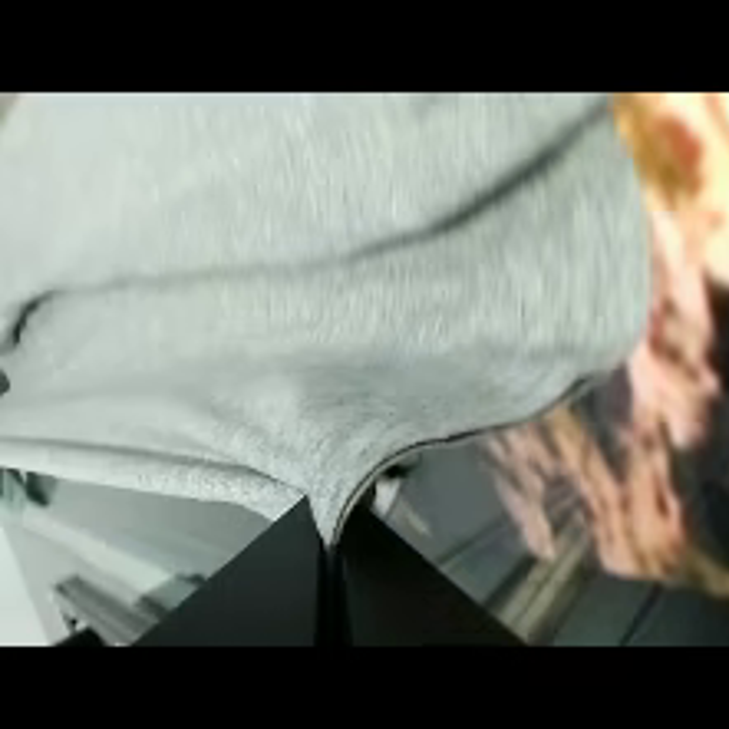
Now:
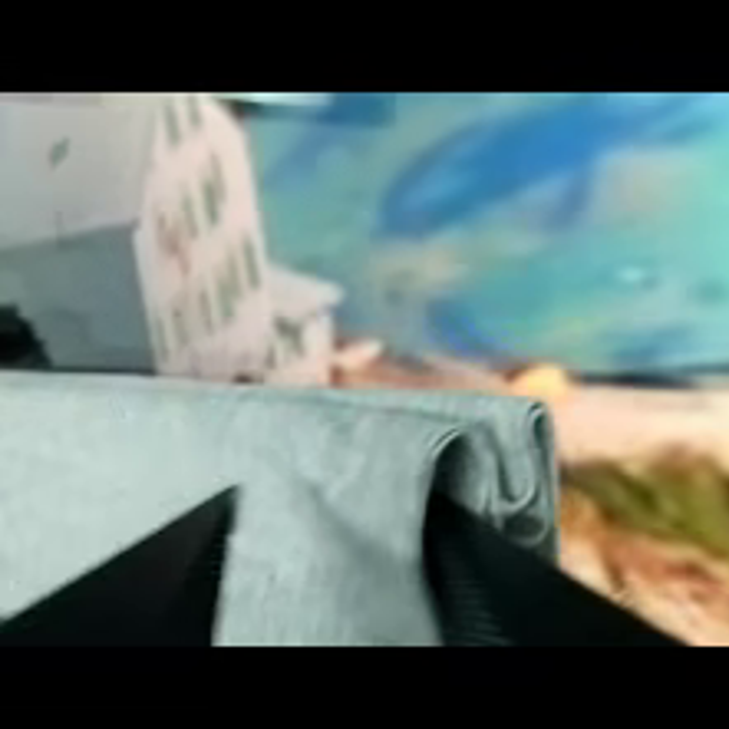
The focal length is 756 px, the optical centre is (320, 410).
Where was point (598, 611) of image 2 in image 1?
on the gripper
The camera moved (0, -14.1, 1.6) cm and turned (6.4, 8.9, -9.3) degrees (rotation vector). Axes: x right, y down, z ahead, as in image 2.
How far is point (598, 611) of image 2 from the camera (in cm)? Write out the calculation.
Same point in image 1: it moves with the camera, so can't triangulate
Depth by eye ≈ 14.7 cm
